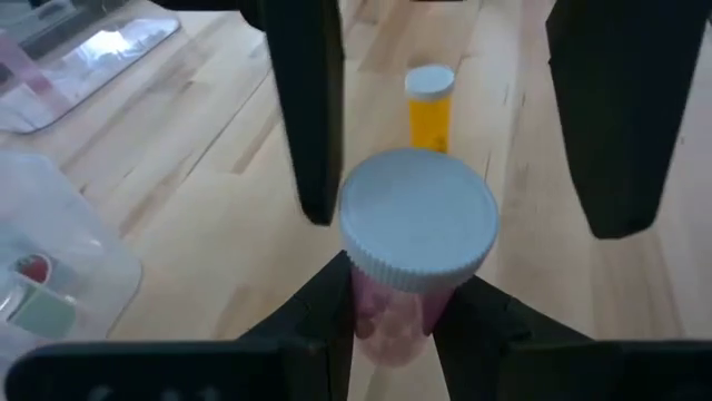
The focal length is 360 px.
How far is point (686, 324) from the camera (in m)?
0.15
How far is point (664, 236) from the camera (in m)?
0.18
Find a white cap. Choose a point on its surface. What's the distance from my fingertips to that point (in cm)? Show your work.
Where the fingertips would meet: pixel (392, 266), depth ≈ 11.0 cm
White cap: pixel (418, 217), depth ≈ 5.7 cm
Forward = object depth − fingertip depth = 5.7 − 11.0 = -5.3 cm
Right of the fingertips ≈ -0.1 cm
Down from the fingertips ≈ -1.7 cm
Distance = √(forward² + right² + down²) = √((-5.3)² + (-0.1)² + (-1.7)²) = 5.6 cm
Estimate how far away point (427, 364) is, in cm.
16.1
